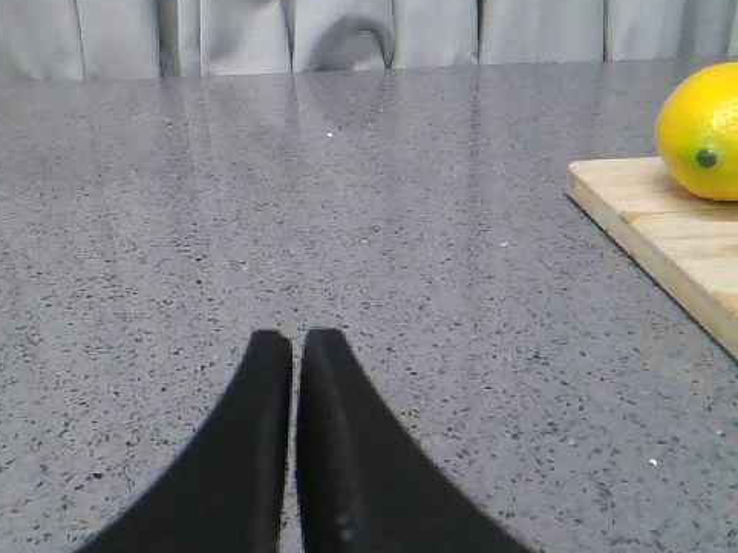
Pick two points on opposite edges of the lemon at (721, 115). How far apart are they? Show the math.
Actual span ~ 6.4 cm
Edge pixels: (721, 63), (721, 199)
Span in the image = 199 - 63 = 136 px
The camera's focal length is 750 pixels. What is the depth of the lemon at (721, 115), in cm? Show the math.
Depth = focal length * actual span / span in the image = 750 * 6.4 / 136 = 35.3 cm
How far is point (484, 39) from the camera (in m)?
0.736
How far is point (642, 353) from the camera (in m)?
0.280
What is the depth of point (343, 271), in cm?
34.9
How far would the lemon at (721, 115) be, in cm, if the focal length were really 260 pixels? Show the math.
Depth = focal length * actual span / span in the image = 260 * 6.4 / 136 = 12.2 cm
